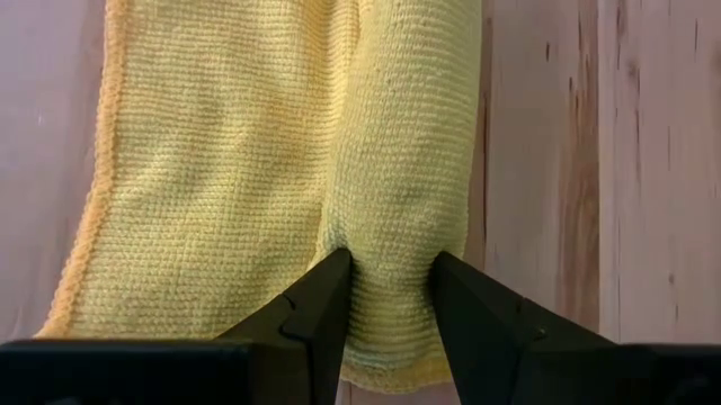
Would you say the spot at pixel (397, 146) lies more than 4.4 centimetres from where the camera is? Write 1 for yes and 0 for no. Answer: 1
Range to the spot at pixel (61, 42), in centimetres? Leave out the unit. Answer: 11.9
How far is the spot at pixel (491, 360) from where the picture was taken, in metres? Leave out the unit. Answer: 0.069
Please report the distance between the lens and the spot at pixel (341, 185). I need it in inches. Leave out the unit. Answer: 4.0
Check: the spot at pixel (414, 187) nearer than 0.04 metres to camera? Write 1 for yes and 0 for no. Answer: 0
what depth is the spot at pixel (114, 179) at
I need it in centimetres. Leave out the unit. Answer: 10.9
